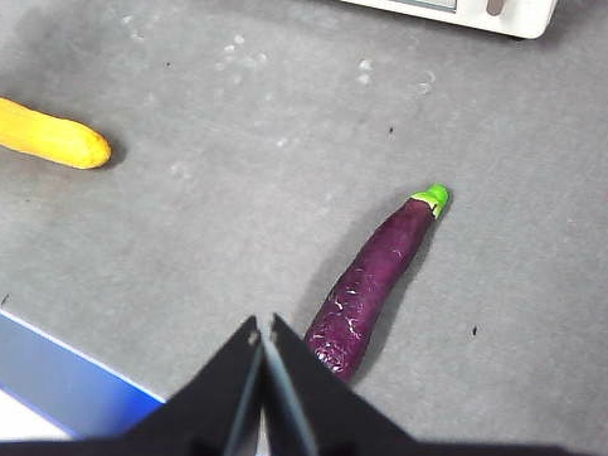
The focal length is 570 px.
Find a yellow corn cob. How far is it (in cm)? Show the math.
Location: (11, 126)
Edges: (36, 155), (49, 116)
Size in pixels = sqrt((49 - 36)^2 + (155 - 116)^2) = 41 px
Actual size: about 3.5 cm
Distance = focal length * actual size / size in pixels = 570 * 3.5 / 41 = 48.7 cm
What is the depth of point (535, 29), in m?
0.41
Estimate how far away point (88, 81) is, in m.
0.53
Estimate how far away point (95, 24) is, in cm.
56.1
